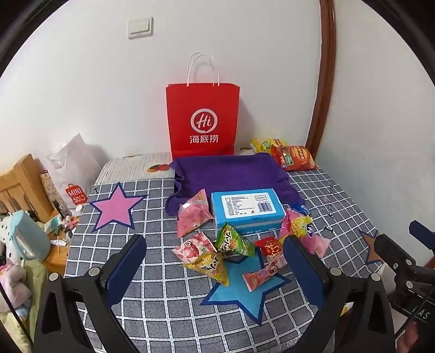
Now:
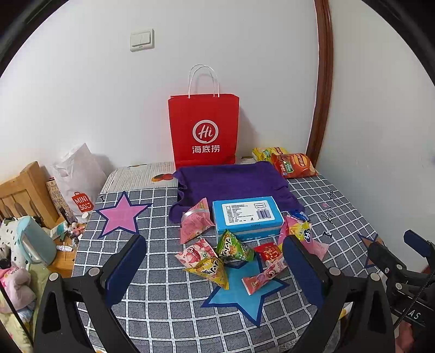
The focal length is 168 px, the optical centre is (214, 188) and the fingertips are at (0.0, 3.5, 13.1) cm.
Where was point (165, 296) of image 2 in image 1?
[162, 294]
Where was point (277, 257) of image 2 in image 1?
[279, 252]
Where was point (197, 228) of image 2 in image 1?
[195, 221]
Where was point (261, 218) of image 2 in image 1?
[262, 211]
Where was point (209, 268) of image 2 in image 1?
[209, 264]
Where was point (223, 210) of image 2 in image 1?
[223, 202]
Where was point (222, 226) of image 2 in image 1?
[221, 219]
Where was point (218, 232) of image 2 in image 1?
[217, 226]
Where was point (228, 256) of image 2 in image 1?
[228, 251]
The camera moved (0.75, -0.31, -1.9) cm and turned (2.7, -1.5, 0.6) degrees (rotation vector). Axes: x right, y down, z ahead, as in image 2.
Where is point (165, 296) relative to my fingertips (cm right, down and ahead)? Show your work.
Match in image 1: (162, 294)
Lens distortion: too large to triangulate
Depth ≈ 25.5 cm
Right of the camera ≈ -9.1 cm
Down from the camera ≈ 20.2 cm
From the fingertips = (right, down, depth) - fingertips = (-9.1, 20.2, 25.5) - (0.0, 3.5, 13.1) = (-9.1, 16.7, 12.4) cm
Is that point where the fingertips would close? no
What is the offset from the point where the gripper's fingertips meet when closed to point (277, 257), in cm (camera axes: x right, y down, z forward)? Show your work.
Match in image 1: (279, 252)
Lens distortion: too large to triangulate
Depth ≈ 29.8 cm
Right of the camera ≈ 12.6 cm
Down from the camera ≈ 13.9 cm
From the fingertips = (right, down, depth) - fingertips = (12.6, 13.9, 29.8) - (0.0, 3.5, 13.1) = (12.6, 10.4, 16.7) cm
Is that point where the fingertips would close? no
